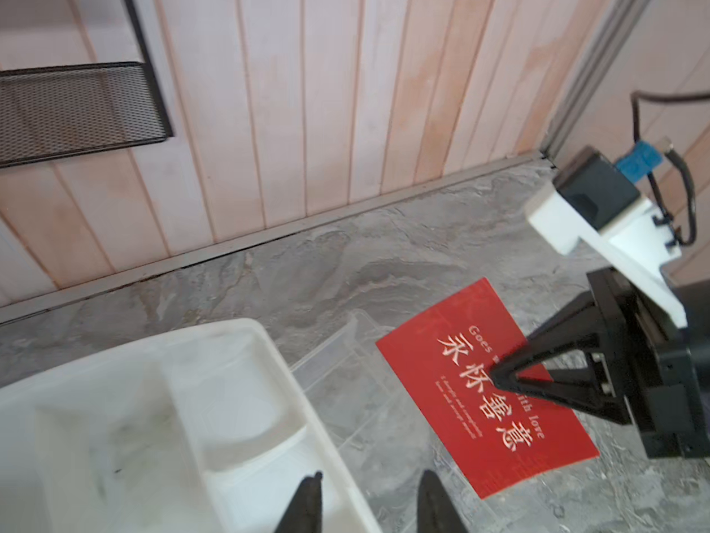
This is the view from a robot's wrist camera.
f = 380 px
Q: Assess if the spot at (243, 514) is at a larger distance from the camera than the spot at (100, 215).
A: No
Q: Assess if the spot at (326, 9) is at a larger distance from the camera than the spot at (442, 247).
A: No
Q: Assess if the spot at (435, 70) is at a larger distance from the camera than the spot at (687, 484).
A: Yes
